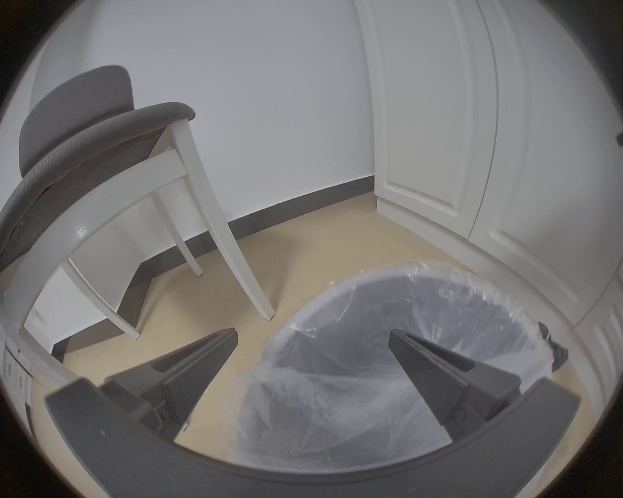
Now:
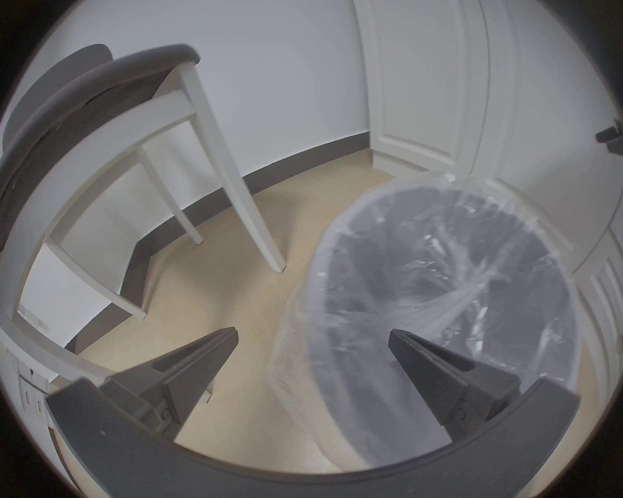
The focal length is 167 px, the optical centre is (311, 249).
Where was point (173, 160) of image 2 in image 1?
[182, 191]
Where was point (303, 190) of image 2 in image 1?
[304, 233]
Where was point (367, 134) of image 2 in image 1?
[372, 179]
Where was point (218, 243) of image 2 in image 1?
[215, 278]
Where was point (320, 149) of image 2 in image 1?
[325, 192]
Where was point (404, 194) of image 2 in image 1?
[373, 285]
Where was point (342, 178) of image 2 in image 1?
[343, 223]
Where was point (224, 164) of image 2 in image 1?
[213, 222]
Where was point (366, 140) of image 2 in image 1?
[371, 184]
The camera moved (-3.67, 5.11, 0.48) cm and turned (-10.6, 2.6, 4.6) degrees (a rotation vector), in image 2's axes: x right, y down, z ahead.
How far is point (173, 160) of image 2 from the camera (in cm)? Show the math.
Match in image 1: (182, 191)
Lens distortion: too large to triangulate
Estimated depth ≈ 44.2 cm
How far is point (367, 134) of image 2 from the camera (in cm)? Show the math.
Match in image 1: (372, 179)
Lens distortion: too large to triangulate
Estimated depth ≈ 77.2 cm
